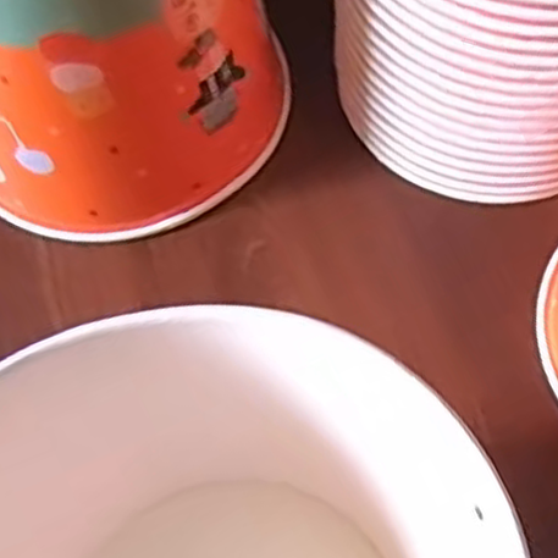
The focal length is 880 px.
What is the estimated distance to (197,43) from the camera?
13.89 inches

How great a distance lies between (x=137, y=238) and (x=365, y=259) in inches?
4.16

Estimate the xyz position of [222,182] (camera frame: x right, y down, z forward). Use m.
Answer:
(-0.026, -0.045, 0.420)

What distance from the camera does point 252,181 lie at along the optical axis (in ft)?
1.410

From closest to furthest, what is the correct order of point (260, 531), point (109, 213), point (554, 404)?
point (260, 531) → point (554, 404) → point (109, 213)

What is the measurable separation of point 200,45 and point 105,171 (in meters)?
0.067

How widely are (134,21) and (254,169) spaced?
0.115 m

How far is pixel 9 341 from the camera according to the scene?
1.300 feet

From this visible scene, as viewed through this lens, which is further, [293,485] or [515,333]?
[515,333]

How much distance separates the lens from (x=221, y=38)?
14.29 inches

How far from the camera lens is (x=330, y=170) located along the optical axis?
0.429 m

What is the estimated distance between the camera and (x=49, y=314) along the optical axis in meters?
0.400

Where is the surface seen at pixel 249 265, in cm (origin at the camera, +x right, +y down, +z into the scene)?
(-1.3, -0.6, 40.5)

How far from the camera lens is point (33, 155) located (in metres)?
0.377

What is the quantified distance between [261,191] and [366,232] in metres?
0.055

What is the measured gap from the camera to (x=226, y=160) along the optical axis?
1.362 feet

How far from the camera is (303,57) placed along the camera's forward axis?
0.454m

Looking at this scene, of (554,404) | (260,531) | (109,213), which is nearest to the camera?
(260,531)

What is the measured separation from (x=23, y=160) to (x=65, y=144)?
0.023 m

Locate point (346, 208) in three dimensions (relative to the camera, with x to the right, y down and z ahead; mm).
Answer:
(32, -33, 418)

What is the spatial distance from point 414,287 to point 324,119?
103 millimetres

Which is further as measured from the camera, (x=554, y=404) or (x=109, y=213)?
(x=109, y=213)

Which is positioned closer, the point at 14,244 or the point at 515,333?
the point at 515,333
